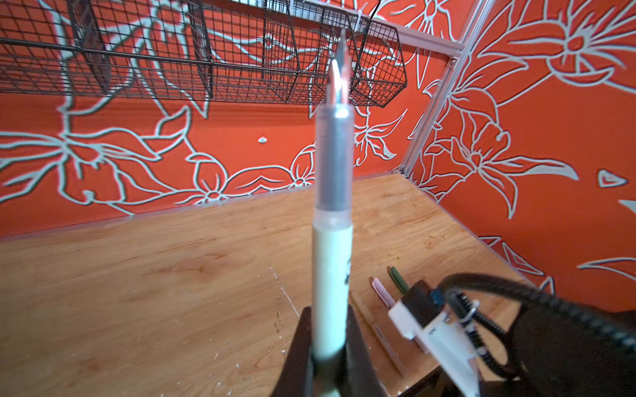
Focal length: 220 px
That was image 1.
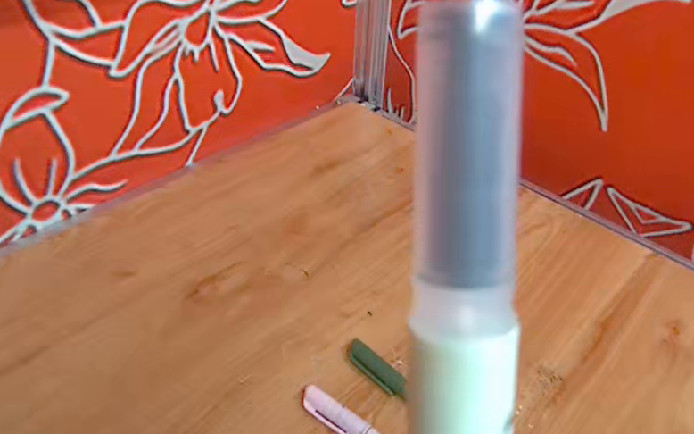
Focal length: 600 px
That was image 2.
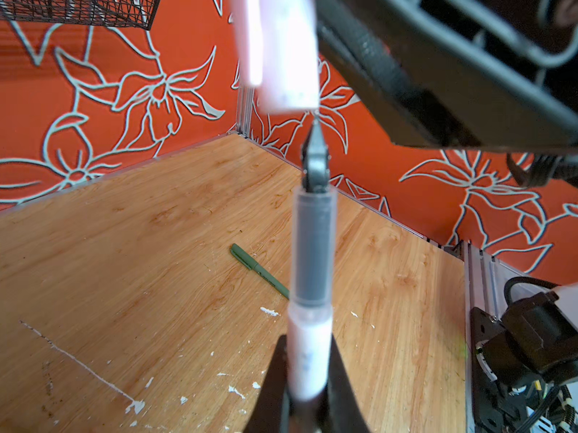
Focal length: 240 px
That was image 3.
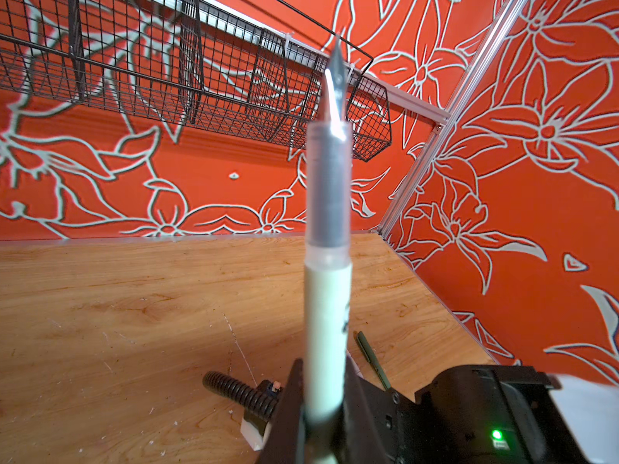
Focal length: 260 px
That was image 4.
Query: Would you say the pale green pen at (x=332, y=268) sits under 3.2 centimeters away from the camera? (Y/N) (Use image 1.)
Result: N
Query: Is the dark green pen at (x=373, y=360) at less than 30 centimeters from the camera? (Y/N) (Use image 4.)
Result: N
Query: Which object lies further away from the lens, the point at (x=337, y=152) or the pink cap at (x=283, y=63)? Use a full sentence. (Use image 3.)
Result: Comparing the pink cap at (x=283, y=63) and the point at (x=337, y=152), the more distant object is the point at (x=337, y=152).
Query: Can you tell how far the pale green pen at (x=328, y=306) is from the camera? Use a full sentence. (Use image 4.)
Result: The distance from the camera to the pale green pen at (x=328, y=306) is 6.2 centimeters.
